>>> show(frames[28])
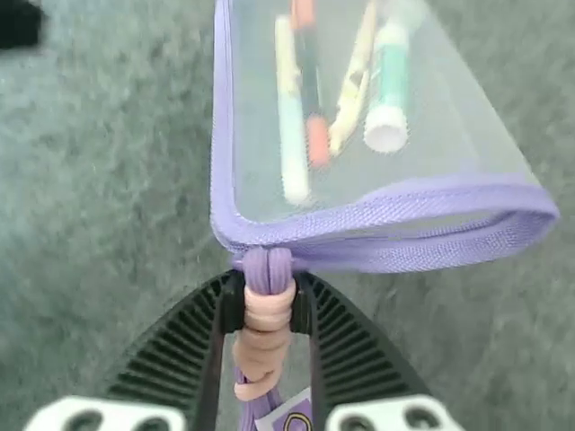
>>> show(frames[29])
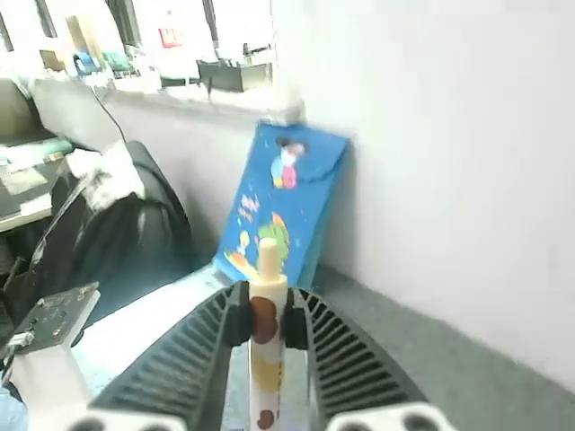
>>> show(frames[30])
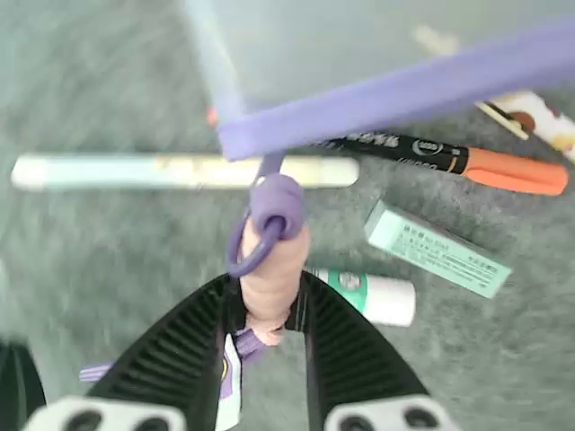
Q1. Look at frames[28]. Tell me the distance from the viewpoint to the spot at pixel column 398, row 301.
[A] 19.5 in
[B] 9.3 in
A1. B

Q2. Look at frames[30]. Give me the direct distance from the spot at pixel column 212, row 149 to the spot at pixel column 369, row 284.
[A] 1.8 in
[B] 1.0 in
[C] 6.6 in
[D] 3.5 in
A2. D

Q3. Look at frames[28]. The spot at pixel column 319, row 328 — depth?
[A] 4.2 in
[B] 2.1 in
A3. A

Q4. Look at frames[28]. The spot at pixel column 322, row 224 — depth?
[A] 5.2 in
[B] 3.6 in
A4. A

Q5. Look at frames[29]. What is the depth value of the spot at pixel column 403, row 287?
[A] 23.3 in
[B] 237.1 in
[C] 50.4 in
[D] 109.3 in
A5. A

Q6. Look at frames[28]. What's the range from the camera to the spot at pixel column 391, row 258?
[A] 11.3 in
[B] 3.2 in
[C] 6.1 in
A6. C

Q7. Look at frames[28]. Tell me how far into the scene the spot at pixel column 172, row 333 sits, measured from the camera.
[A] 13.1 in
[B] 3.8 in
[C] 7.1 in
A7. B

